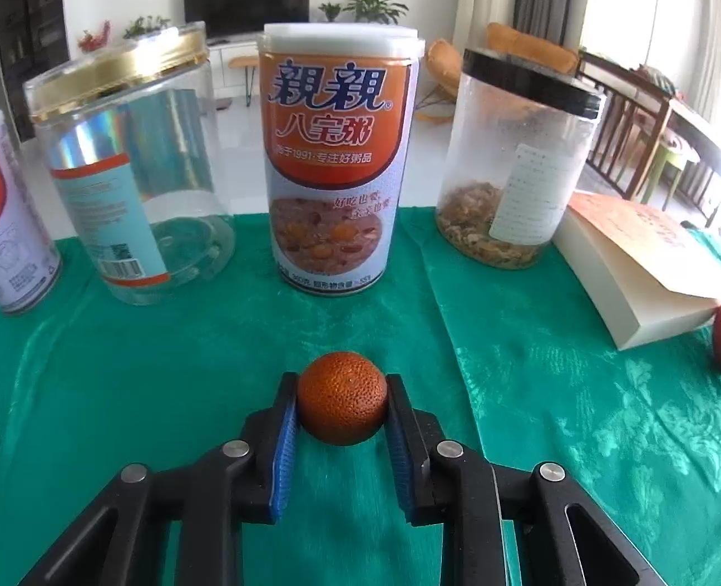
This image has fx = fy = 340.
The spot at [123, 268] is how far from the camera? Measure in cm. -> 13.0 cm
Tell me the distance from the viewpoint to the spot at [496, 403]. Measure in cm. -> 13.1 cm
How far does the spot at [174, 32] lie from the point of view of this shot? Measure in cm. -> 8.9 cm
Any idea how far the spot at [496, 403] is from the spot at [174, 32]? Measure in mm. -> 199 mm
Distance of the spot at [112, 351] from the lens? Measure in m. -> 0.129 m
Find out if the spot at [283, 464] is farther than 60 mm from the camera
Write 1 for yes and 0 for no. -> 1
